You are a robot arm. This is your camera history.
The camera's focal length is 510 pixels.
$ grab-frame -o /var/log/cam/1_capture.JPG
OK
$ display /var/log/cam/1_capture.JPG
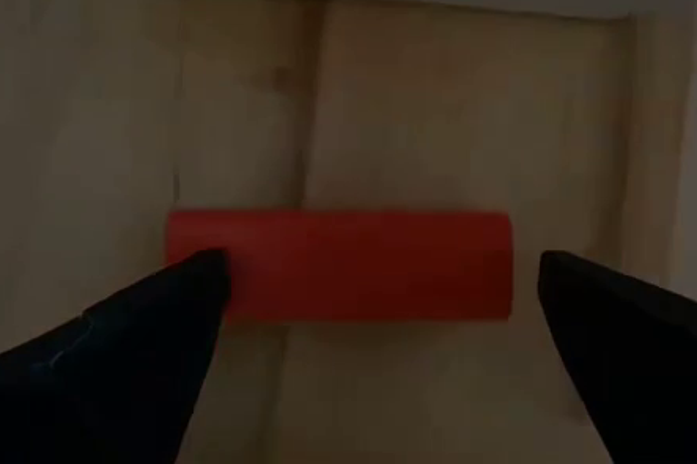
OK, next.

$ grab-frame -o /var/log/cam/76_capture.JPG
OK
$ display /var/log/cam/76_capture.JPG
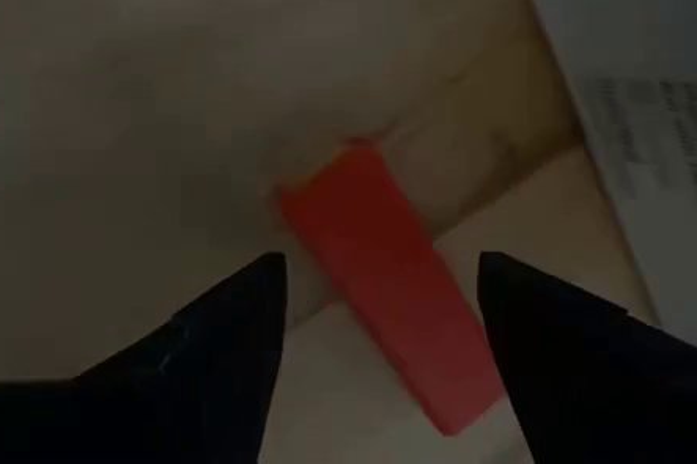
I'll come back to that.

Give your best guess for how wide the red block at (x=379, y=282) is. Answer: 26 mm
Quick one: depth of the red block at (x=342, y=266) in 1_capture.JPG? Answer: 106 mm
